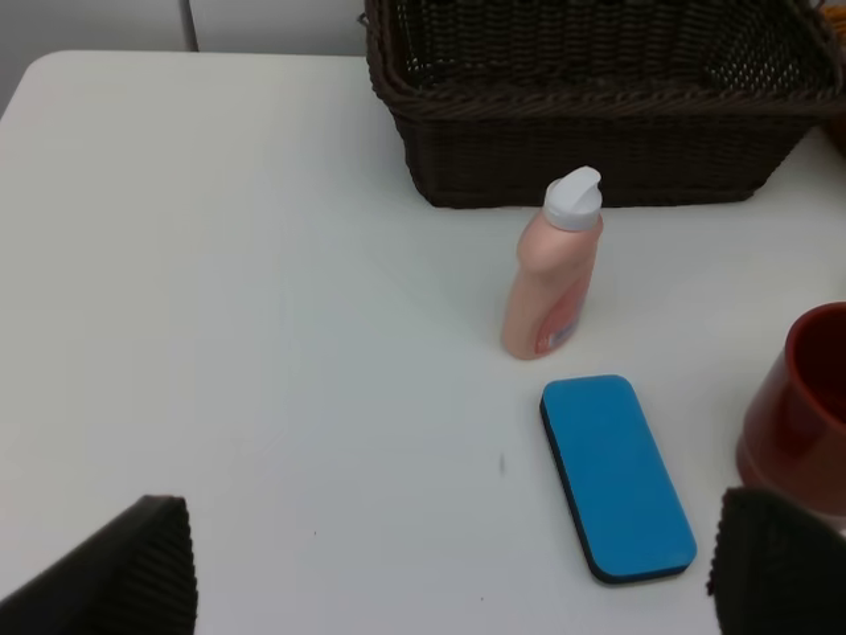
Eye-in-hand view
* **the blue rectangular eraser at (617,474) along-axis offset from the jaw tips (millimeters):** 249
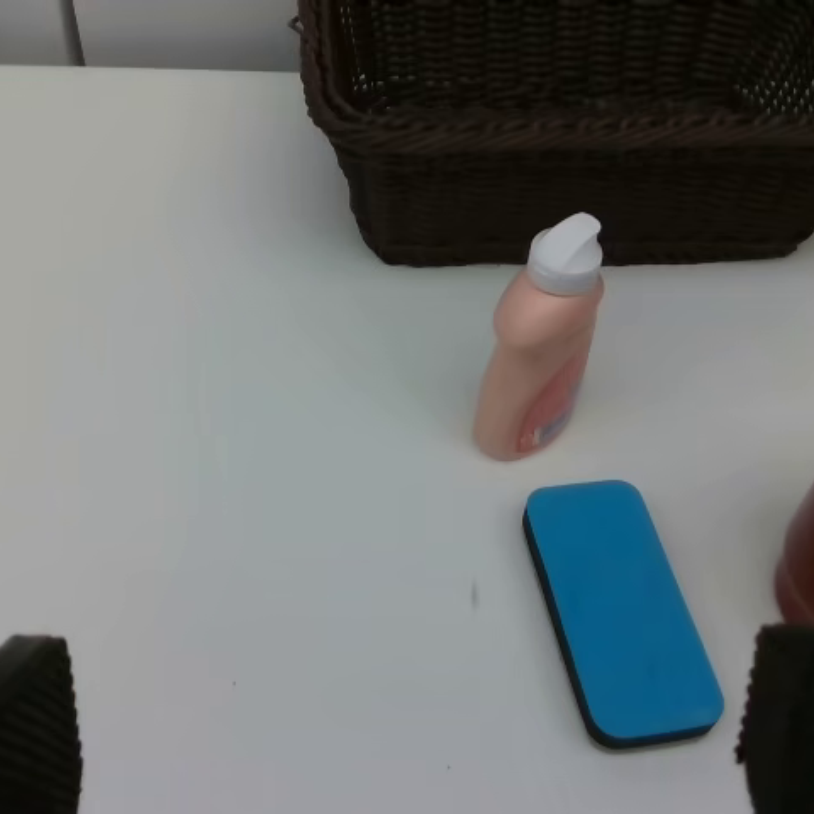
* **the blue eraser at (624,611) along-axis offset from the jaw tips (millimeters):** 244
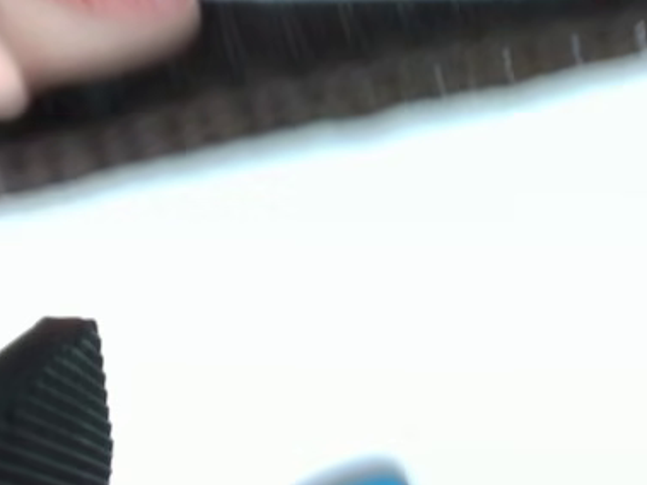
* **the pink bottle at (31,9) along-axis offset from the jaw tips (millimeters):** 180
